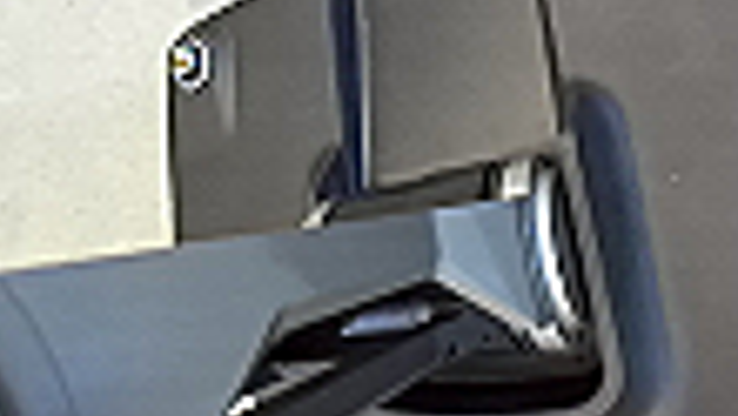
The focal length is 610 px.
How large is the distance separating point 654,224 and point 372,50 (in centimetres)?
30.2

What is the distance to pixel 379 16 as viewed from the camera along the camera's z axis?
56.5 cm

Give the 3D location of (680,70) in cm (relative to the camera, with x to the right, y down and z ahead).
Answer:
(20.0, -8.8, 37.8)

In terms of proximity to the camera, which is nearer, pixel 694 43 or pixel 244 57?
pixel 694 43

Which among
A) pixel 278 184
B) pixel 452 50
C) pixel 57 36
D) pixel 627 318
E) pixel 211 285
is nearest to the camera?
pixel 211 285

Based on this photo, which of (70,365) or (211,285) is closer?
(70,365)

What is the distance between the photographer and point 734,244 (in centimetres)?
35.2

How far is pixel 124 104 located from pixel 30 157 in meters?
0.29

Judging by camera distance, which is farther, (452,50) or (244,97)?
(244,97)

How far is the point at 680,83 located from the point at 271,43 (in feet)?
1.20

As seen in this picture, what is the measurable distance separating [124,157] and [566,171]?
0.93m

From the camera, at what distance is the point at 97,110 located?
3.734 feet

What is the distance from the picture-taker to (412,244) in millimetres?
259

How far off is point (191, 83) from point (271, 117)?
0.11 metres

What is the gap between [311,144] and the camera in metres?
0.54

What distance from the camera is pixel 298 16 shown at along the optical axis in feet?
1.85

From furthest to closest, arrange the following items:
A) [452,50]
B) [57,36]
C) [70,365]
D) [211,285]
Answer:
1. [57,36]
2. [452,50]
3. [211,285]
4. [70,365]

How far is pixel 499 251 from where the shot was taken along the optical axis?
319 millimetres

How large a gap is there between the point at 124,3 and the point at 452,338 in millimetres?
1022

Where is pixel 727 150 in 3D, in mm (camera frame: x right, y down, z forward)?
(218, -35, 360)

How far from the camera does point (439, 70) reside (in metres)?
0.52

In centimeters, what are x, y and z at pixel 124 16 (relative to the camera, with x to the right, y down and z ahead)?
(-44.0, -34.6, 108.9)

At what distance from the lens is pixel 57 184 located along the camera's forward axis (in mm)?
1197
